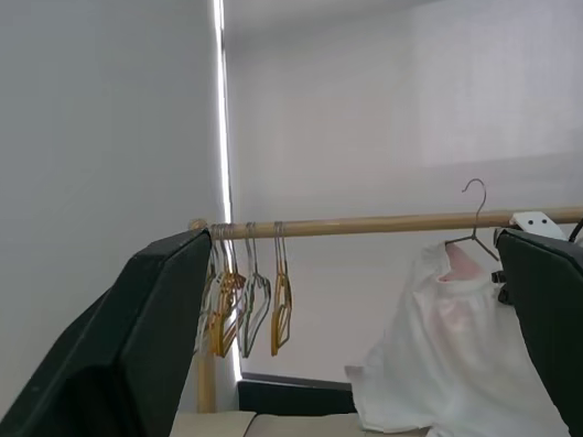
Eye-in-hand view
Input: Work out which of the spot at pixel (572,260) and the rail at (379,224) is closer to the camera.
Output: spot at pixel (572,260)
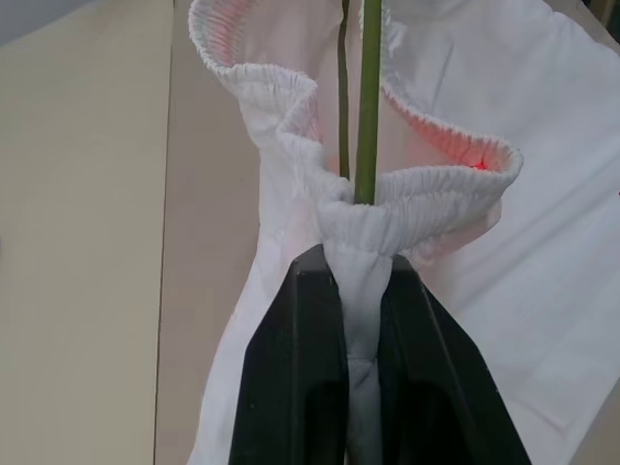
Input: Work out which of the spot at pixel (163,421) and the spot at pixel (321,200) is closer to the camera.
Output: spot at pixel (321,200)
